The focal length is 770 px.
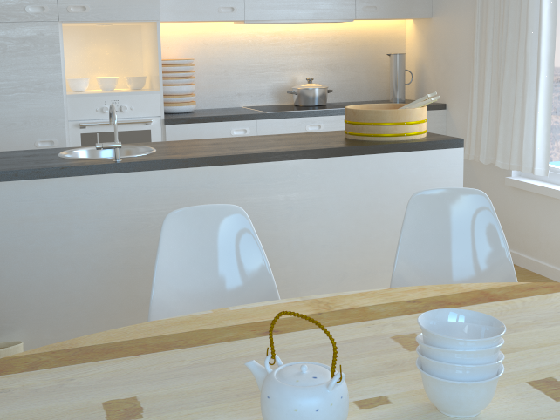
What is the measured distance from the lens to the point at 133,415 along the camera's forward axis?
54.8 inches

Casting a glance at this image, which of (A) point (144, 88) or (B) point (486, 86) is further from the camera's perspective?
(A) point (144, 88)

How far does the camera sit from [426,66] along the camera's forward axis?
5.60m

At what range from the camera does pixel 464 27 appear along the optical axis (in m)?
5.11

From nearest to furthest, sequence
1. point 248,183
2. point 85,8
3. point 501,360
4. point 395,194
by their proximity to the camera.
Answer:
point 501,360, point 248,183, point 395,194, point 85,8

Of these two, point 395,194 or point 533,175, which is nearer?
point 395,194

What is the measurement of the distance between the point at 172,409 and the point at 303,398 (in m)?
0.30

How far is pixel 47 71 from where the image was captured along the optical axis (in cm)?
446

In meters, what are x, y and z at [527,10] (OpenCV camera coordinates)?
(1.40, -1.14, 4.35)

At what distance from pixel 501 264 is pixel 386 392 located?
118 centimetres

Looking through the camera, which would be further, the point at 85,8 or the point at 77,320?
the point at 85,8

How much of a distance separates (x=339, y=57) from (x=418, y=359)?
453 centimetres

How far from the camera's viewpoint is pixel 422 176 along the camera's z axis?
338 cm

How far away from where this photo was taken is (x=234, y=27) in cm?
539

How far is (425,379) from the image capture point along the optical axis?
1.37 meters

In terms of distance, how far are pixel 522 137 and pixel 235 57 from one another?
208 cm

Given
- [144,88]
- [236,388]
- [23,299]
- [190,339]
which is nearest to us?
[236,388]

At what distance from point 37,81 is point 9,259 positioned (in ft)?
6.25

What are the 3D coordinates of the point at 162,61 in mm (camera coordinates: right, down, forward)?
(-772, -979, 5028)

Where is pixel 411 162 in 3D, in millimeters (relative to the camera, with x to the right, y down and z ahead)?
(568, -207, 3348)

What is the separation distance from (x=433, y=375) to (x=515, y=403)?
186 mm

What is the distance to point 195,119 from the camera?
4.82 metres

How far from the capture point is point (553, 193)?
172 inches
